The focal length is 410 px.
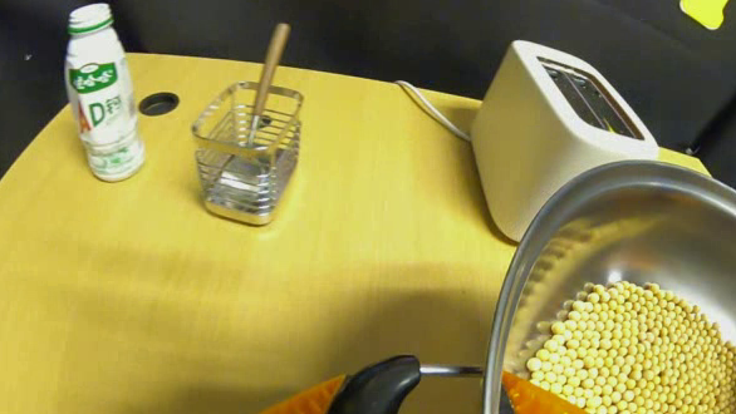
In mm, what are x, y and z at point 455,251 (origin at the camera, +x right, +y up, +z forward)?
(84, -50, 382)

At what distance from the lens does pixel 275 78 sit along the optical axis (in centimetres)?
56.1

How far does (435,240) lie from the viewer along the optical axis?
0.387 meters

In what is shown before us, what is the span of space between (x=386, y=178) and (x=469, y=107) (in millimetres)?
248

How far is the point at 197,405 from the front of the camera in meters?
0.234

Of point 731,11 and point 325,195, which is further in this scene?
point 731,11

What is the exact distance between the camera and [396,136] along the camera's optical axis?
501 mm

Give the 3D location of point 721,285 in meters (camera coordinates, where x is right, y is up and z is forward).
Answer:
(0.226, -0.061, 0.180)

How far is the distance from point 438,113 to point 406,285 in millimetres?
307

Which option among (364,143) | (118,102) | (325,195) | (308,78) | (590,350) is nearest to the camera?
(590,350)

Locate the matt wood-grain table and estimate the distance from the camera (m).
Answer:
(118, 304), 0.273 m

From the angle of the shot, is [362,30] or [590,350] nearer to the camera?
[590,350]

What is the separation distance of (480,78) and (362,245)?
1.571 feet

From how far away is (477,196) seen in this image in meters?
0.446

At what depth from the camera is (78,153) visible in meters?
0.379

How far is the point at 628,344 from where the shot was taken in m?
0.170

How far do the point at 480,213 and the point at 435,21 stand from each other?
388mm

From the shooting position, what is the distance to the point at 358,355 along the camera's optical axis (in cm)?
28.8
